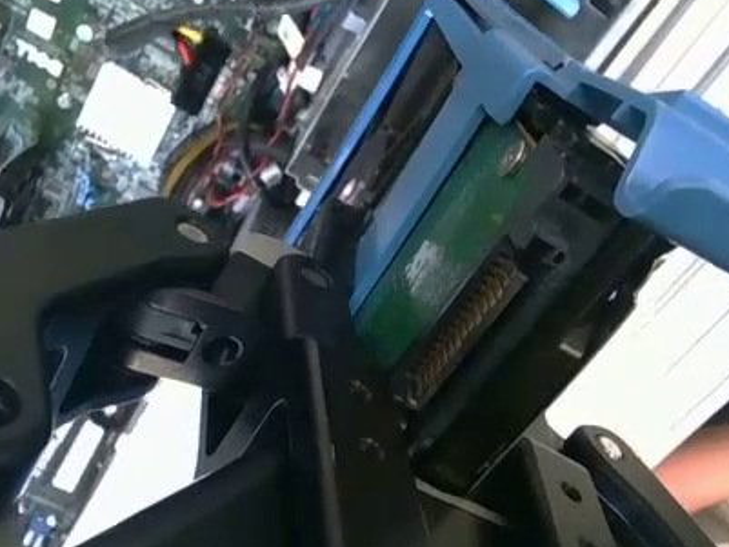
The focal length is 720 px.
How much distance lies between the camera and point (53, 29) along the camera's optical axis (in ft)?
1.280

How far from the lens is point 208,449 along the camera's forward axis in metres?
0.103

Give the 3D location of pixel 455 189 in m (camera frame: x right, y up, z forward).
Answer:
(0.014, 0.013, 0.113)

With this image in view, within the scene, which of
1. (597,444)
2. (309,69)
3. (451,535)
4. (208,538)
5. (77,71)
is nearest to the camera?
(208,538)

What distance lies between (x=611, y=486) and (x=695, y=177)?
0.178 feet

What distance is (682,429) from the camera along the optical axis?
1.749 feet

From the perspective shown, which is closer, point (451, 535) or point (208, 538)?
point (208, 538)

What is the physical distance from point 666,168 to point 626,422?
19.35 inches

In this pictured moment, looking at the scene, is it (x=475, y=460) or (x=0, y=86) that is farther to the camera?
(x=0, y=86)

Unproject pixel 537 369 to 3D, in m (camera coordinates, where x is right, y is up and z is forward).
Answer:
(0.023, -0.013, 0.097)

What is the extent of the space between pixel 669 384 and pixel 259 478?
0.493 metres

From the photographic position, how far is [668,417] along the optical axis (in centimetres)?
52.7

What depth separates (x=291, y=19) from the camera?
0.338 metres

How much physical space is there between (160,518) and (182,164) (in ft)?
0.998

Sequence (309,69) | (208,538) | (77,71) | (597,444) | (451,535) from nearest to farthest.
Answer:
(208,538), (451,535), (597,444), (309,69), (77,71)

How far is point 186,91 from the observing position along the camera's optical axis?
0.203 metres

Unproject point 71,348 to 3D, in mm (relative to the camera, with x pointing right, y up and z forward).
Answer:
(-37, -10, 91)

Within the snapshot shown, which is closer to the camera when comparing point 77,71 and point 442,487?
point 442,487

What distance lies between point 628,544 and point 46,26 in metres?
0.394

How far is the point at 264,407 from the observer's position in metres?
0.096

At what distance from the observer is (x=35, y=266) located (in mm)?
86

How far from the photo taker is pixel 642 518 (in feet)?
0.349

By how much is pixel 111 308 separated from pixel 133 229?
0.013m
